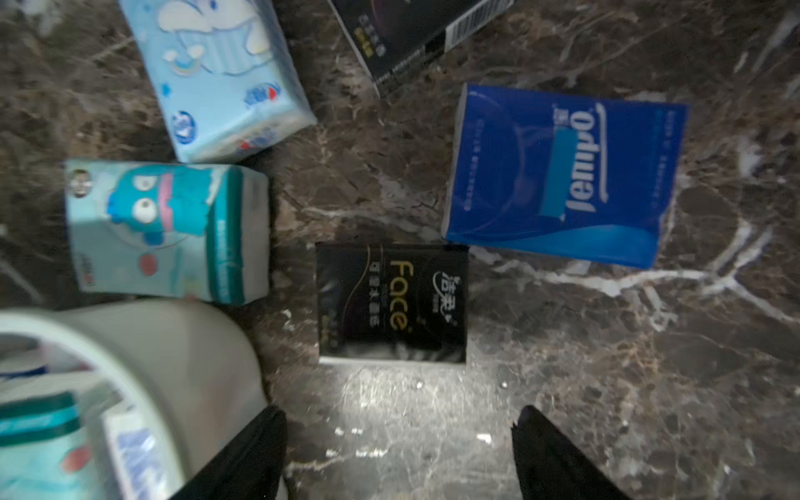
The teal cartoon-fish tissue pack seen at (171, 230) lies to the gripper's left.
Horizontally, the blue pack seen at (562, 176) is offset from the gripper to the right.
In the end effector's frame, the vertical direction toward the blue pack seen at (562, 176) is up.
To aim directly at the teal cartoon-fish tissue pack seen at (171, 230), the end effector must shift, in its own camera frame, up.
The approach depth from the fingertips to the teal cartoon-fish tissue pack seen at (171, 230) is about 4 cm.
